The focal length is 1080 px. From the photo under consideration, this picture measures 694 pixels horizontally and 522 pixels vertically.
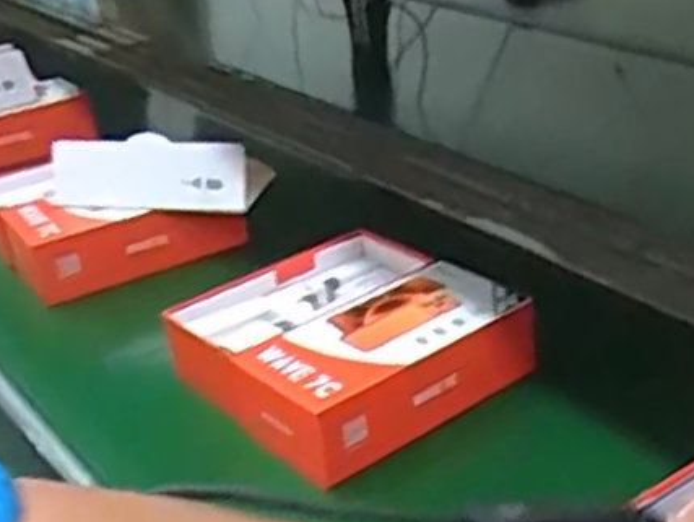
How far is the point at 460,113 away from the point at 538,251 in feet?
3.488

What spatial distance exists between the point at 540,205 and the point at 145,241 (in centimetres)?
34.6

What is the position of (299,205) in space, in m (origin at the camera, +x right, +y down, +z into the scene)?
(-0.048, -0.056, 1.127)

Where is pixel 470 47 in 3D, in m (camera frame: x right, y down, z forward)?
(0.213, -0.364, 1.870)

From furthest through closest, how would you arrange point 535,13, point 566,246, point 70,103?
point 535,13
point 70,103
point 566,246

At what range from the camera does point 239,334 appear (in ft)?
2.534

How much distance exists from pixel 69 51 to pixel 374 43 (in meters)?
0.524

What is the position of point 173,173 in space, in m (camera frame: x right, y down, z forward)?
(-0.140, -0.070, 0.897)

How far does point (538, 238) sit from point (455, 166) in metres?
0.201

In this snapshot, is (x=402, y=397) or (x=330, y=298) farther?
(x=330, y=298)

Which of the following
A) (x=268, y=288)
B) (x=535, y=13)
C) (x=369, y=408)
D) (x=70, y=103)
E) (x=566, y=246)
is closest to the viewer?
(x=369, y=408)

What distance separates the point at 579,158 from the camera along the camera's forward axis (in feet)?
5.461

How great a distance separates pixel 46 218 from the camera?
91.3cm

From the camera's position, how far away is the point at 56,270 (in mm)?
886

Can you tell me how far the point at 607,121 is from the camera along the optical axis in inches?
63.89

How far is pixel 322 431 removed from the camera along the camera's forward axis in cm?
62.3

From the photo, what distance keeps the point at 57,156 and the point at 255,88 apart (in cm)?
45.0

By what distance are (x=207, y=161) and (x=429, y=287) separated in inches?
9.65

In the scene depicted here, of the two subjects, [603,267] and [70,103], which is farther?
[70,103]

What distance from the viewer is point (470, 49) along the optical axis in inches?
73.72

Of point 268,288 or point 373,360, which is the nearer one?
point 373,360

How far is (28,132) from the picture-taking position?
3.966 ft

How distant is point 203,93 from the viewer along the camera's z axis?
1390 millimetres
